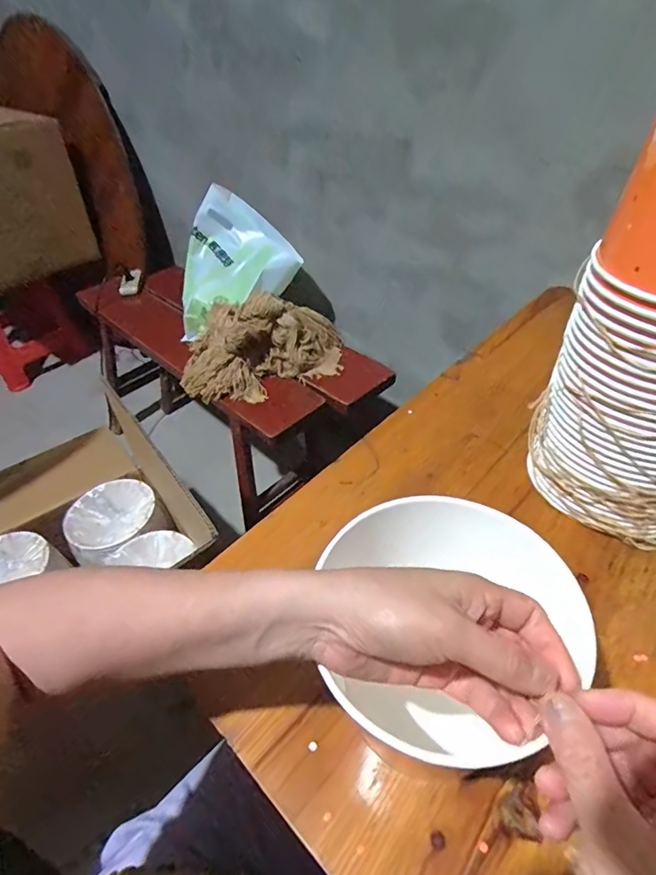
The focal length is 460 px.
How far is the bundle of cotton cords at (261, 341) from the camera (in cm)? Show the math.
Edges: (190, 348), (341, 348)
Real size: about 33.4 cm
Size in the image = 341 - 190 = 151 px
Distance from the camera = focal length * real size / size in the image = 460 * 33.4 / 151 = 101.7 cm
